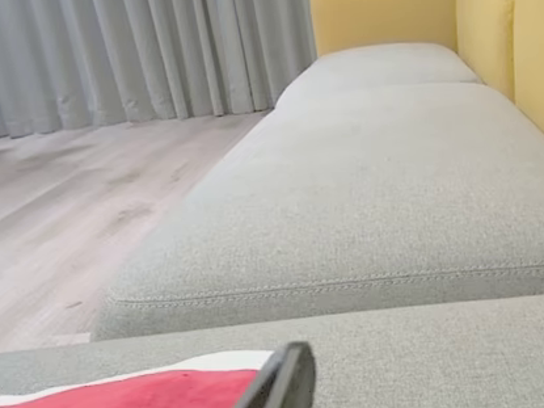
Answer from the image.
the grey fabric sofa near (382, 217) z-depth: 0.66 m
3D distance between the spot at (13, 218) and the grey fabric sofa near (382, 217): 1.90 m
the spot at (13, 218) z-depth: 2.33 m
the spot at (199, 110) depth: 3.81 m
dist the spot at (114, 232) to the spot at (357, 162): 1.28 m
